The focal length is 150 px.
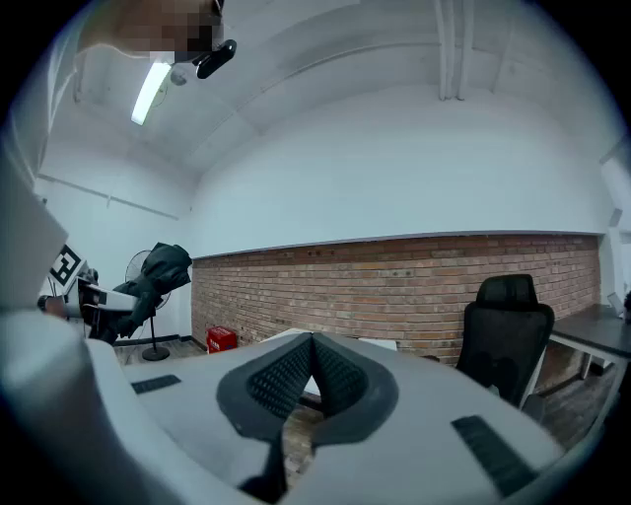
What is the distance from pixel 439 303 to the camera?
749 millimetres

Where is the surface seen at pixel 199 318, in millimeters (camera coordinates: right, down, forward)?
(-1773, 971, 1826)

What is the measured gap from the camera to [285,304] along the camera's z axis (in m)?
1.208

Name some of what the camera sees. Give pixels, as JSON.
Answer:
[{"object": "umbrella", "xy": [159, 277]}]

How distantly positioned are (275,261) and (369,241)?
826 millimetres

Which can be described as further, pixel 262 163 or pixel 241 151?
pixel 241 151

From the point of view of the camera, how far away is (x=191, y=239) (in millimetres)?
1999

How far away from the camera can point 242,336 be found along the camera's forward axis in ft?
4.503

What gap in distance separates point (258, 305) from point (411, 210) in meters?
1.453

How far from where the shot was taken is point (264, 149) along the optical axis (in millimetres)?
1497

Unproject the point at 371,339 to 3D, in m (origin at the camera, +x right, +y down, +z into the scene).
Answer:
(0.364, 0.567, 0.878)

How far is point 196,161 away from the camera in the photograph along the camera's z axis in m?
1.948

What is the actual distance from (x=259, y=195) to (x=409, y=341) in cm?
172.7

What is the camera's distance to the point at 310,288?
1139mm

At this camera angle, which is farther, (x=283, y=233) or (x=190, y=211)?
(x=190, y=211)

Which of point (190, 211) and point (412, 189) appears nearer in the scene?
point (412, 189)

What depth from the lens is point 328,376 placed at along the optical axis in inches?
3.29

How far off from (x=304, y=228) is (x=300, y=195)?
0.952 ft
